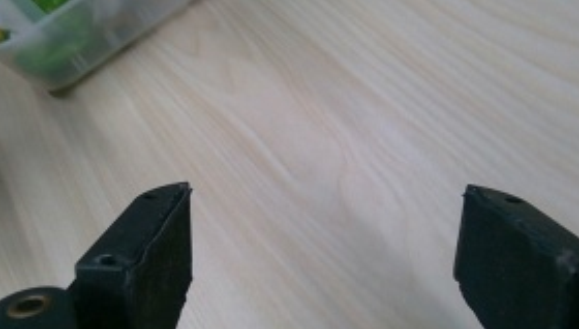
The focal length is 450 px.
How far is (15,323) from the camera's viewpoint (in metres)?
0.060

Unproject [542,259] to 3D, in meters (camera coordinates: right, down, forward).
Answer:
(0.041, 0.015, 0.072)

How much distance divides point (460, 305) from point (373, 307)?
3.3cm

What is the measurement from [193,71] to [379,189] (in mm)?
136

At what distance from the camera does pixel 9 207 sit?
25.1cm

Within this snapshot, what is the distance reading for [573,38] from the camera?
221 mm

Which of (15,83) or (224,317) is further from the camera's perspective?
(15,83)

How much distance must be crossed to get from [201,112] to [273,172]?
6.1 centimetres

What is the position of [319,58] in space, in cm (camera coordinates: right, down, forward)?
(1.6, -5.8, 25.2)

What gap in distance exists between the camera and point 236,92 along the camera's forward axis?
254 millimetres

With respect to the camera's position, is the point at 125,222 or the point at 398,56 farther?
the point at 398,56

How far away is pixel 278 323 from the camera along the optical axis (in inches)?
7.27

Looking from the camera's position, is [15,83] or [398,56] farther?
[15,83]

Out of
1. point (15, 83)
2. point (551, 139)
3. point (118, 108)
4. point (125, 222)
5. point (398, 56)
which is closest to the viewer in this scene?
point (125, 222)

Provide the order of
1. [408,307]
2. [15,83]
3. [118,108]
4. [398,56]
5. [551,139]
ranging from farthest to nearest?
[15,83], [118,108], [398,56], [551,139], [408,307]

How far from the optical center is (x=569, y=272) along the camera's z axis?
6.7 cm

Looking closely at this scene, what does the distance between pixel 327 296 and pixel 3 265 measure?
0.570 feet

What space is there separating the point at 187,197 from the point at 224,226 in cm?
12.1

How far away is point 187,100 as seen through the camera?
26.0cm

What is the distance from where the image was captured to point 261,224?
209mm

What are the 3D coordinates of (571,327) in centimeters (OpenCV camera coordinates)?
(4.3, 2.5, 6.8)

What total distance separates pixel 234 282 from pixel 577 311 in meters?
0.150

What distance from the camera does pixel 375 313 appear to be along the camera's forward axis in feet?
0.584
